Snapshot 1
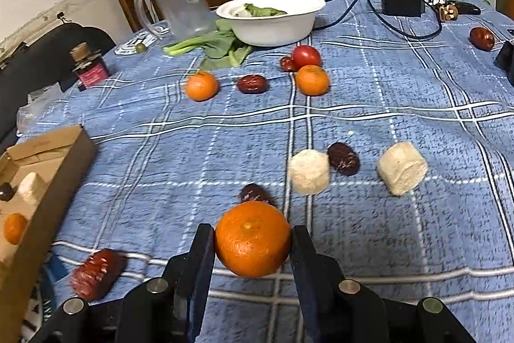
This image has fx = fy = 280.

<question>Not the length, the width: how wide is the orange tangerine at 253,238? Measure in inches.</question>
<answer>1.2</answer>
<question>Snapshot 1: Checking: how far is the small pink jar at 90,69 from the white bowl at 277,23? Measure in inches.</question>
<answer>13.4</answer>
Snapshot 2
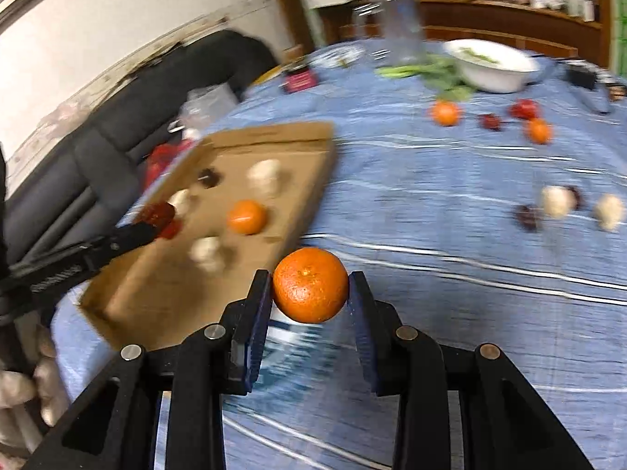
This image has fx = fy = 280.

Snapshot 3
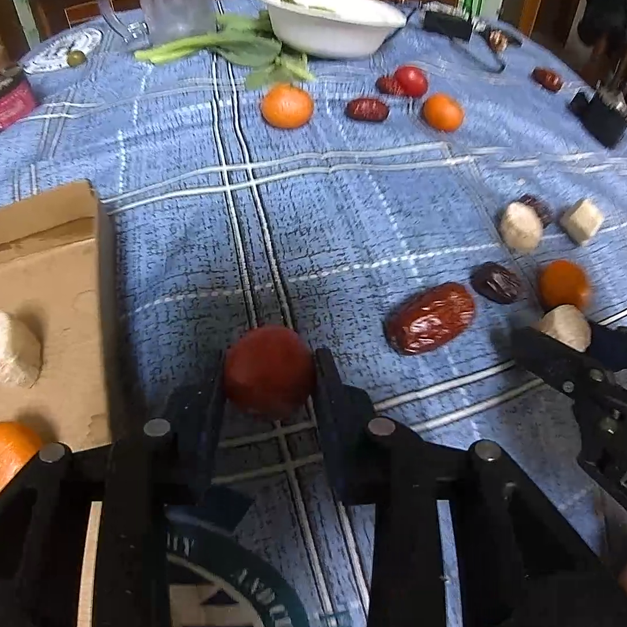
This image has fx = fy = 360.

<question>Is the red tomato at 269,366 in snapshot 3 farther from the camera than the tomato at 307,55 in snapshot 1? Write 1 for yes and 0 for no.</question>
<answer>0</answer>
